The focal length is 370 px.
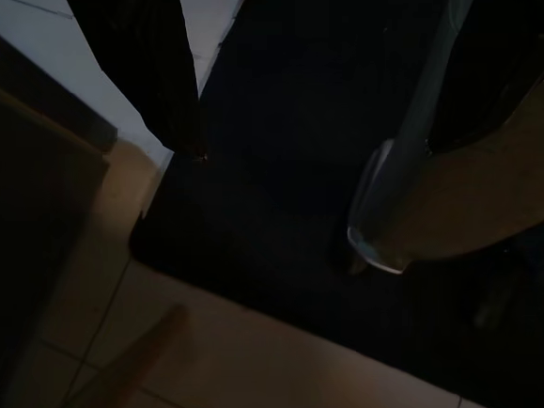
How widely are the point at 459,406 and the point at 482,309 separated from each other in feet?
0.45

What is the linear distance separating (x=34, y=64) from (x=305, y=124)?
1.143 ft

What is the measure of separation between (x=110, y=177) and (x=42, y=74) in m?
0.21

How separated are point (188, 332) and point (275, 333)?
123 millimetres

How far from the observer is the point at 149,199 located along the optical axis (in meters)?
0.57

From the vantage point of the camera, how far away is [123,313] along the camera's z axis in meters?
0.54

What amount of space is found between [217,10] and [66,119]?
321 millimetres

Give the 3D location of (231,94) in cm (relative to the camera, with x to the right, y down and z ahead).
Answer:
(-6.3, -17.3, 58.9)

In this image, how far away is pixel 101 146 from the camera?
0.55 metres

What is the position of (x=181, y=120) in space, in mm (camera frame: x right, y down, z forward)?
(-22, -20, 90)

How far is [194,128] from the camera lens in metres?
0.10

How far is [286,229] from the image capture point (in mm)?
544

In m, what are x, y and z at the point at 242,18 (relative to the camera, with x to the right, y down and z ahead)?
(-0.048, -0.306, 0.613)

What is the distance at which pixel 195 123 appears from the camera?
0.328ft

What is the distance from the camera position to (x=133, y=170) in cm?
57.6

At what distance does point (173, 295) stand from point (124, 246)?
105 millimetres

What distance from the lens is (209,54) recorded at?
1.989 feet

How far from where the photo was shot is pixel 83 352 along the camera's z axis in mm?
535
